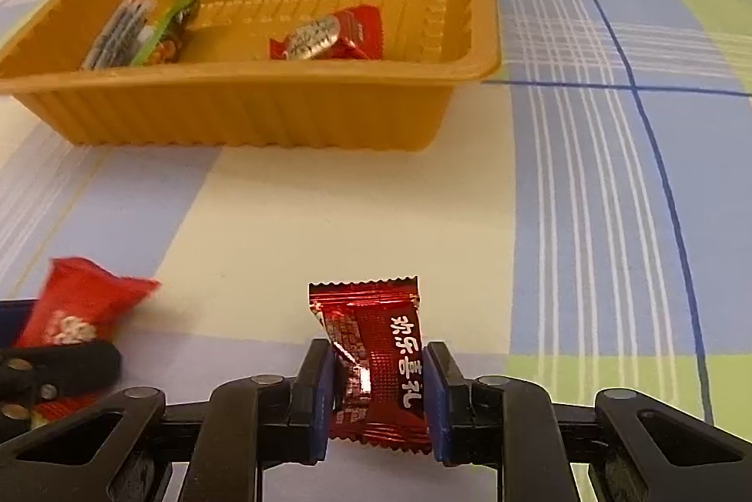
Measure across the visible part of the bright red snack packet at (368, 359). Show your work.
Actual size ≈ 4.4 cm
Opposite edges: (362, 283), (375, 444)
Apparent size = sqrt((375 - 362)^2 + (444 - 283)^2) = 162 px
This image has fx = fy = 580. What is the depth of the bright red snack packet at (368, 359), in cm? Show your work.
Distance = focal length * actual size / apparent size = 580 * 4.4 / 162 = 15.8 cm
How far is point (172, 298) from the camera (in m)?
0.226
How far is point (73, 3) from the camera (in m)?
0.322
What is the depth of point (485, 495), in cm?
16.2
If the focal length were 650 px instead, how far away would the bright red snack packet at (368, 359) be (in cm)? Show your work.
Distance = focal length * actual size / apparent size = 650 * 4.4 / 162 = 17.7 cm
